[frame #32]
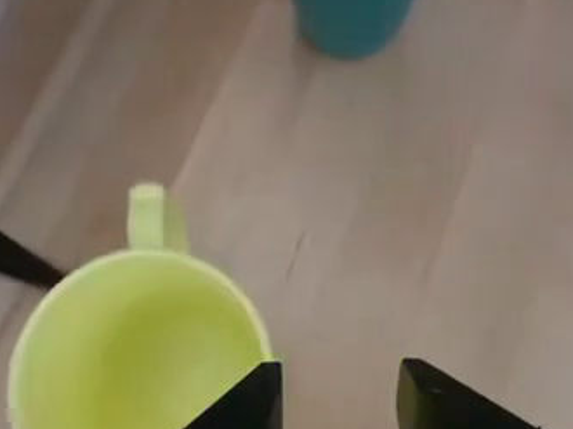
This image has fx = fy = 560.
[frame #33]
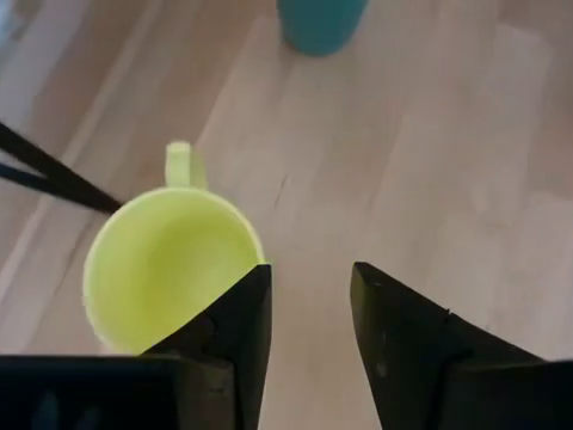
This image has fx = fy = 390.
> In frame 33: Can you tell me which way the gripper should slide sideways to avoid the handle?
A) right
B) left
A)
